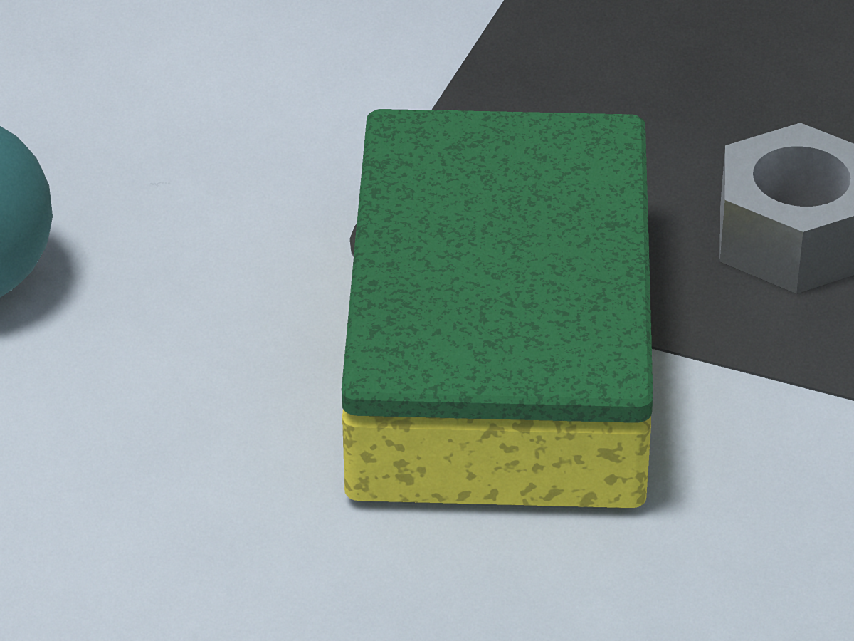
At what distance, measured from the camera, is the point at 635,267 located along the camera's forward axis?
1.835ft

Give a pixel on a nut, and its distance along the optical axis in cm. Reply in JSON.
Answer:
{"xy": [789, 207], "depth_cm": 59.3}

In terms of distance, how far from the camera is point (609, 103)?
2.127ft

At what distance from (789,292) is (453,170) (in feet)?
0.250

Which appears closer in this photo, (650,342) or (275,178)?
(650,342)

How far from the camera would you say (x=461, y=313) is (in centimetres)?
54.9

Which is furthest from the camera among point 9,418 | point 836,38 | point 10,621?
point 836,38

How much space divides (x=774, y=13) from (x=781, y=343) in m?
0.117

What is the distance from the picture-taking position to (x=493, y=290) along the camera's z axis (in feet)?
1.818

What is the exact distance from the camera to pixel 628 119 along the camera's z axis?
1.953 feet

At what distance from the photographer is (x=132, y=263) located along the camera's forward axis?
608mm

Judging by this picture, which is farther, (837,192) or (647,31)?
(647,31)

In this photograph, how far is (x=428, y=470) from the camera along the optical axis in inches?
21.40

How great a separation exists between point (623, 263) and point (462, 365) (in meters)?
0.043

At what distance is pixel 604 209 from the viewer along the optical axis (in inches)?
22.56

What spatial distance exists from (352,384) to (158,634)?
5.8 centimetres

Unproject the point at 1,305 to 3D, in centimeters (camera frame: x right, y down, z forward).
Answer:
(-8.9, -0.3, 59.7)

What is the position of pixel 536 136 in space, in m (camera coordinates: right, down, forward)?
(0.023, -0.038, 0.591)
